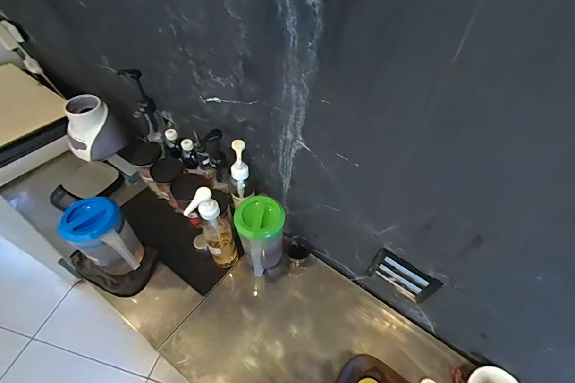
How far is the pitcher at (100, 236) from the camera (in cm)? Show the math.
Edge pixels: (68, 207), (140, 265)
Physical span ≈ 24.7 cm
Span in pixels = √((140 − 68)² + (265 − 207)²) = 92 px
Focal length ≈ 300 px
Distance = focal length × physical span / span in pixels = 300 × 24.7 / 92 = 80.5 cm
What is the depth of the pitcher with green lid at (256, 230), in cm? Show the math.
Edge pixels: (259, 194), (259, 276)
Physical span ≈ 22.9 cm
Span in pixels = 276 − 194 = 82 px
Distance = focal length × physical span / span in pixels = 300 × 22.9 / 82 = 83.8 cm
